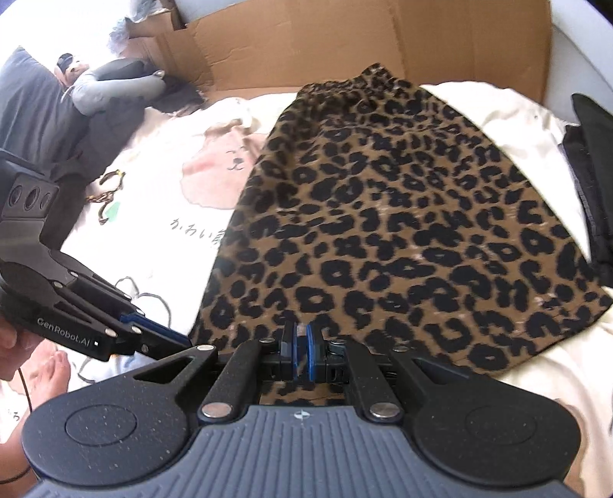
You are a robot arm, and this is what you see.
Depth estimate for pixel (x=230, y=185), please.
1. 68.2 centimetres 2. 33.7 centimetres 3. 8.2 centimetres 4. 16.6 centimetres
2. 33.7 centimetres
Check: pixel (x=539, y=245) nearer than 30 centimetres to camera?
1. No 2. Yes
2. Yes
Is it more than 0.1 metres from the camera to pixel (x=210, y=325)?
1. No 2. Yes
2. Yes
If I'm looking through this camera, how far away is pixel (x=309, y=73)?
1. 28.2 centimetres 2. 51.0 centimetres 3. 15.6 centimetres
2. 51.0 centimetres
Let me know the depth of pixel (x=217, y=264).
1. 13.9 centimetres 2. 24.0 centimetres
2. 24.0 centimetres
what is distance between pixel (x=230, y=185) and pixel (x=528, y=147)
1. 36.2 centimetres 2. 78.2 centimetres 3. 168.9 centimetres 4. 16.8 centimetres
1. 36.2 centimetres
